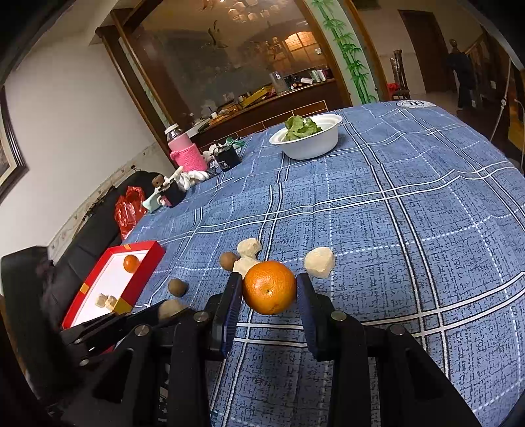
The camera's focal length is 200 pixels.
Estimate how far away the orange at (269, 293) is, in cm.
11.9
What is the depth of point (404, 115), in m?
0.300
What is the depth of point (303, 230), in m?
0.200
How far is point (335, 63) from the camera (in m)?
0.721
